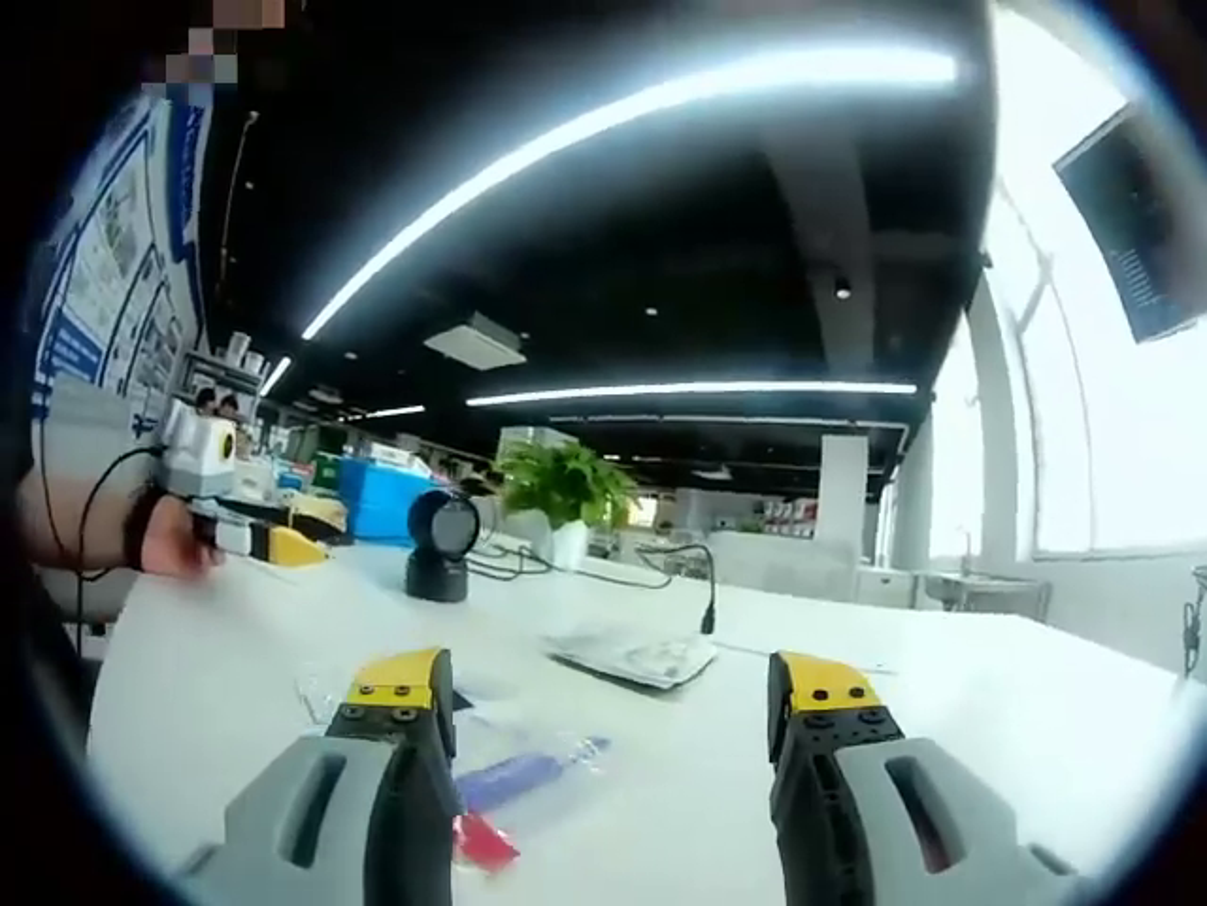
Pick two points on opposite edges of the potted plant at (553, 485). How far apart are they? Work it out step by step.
True span ≈ 27.1 cm
Opposite edges: (515, 445), (592, 526)
Apparent span = √((592 - 515)² + (526 - 445)²) = 112 px
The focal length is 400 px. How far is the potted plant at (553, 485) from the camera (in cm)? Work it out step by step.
Depth = focal length × true span / apparent span = 400 × 27.1 / 112 = 96.8 cm
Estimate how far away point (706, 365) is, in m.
4.00
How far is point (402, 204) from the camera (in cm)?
213.5
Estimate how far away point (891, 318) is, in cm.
258.3
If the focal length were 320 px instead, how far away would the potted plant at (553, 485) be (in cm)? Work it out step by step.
Depth = focal length × true span / apparent span = 320 × 27.1 / 112 = 77.4 cm
